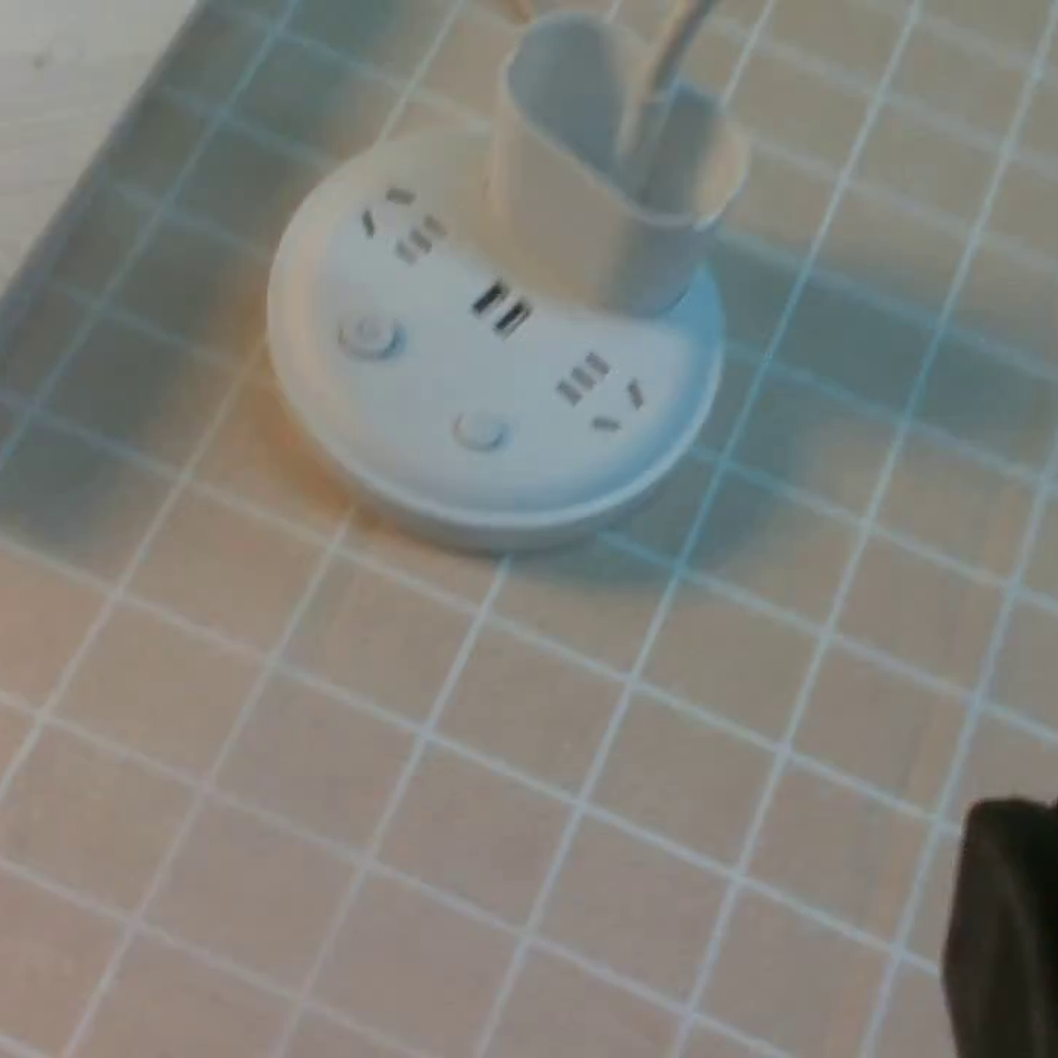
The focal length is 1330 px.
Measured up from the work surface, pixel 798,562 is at zero centimetres.
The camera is thirty-eight centimetres above the work surface.
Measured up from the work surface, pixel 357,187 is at three centimetres.
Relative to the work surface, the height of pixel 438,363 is three centimetres.
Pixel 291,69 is zero centimetres above the work surface.
